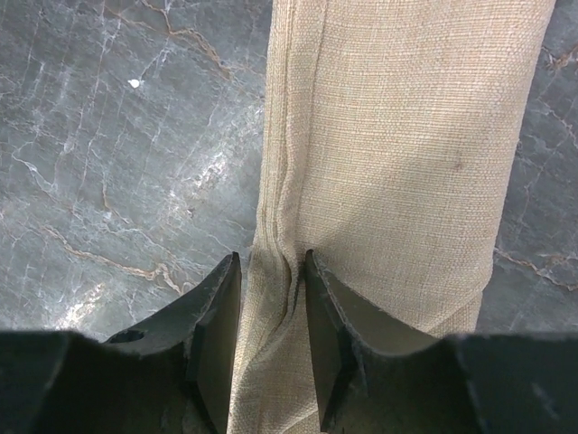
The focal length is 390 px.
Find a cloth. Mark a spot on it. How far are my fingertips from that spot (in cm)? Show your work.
Where the fingertips would meet: pixel (272, 262), depth: about 15.0 cm
Cloth: pixel (399, 74), depth: about 12.6 cm
Forward = object depth - fingertip depth = 12.6 - 15.0 = -2.4 cm
Right of the fingertips: about 4.1 cm
Down from the fingertips: about -6.3 cm
Straight-line distance = sqrt(forward^2 + right^2 + down^2) = sqrt((-2.4)^2 + 4.1^2 + (-6.3)^2) = 7.9 cm
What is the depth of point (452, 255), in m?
0.131
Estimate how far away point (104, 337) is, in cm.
18.4
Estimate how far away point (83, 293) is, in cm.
18.3
